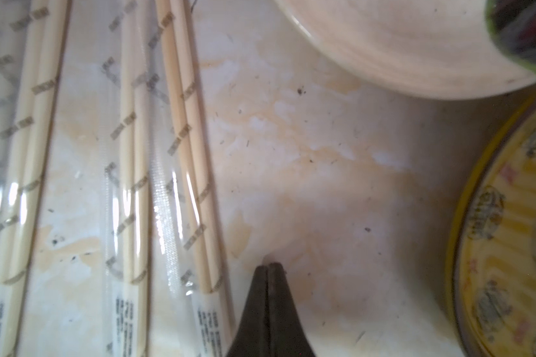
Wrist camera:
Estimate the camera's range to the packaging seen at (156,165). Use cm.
9.3
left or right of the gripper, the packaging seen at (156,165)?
left
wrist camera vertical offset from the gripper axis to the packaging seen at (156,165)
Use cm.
up 4.5
